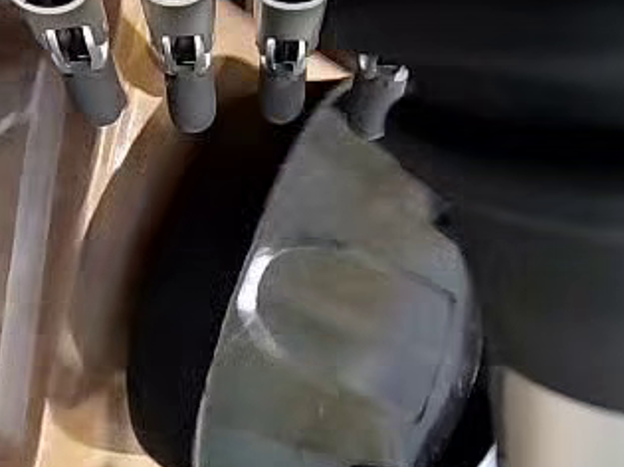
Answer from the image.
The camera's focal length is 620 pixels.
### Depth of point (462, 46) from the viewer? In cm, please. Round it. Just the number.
6

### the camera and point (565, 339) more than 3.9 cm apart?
yes

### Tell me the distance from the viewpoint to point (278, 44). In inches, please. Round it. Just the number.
6

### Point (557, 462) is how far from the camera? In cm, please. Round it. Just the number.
8

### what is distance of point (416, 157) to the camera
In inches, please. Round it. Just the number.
3

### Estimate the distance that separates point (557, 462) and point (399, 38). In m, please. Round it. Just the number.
0.05

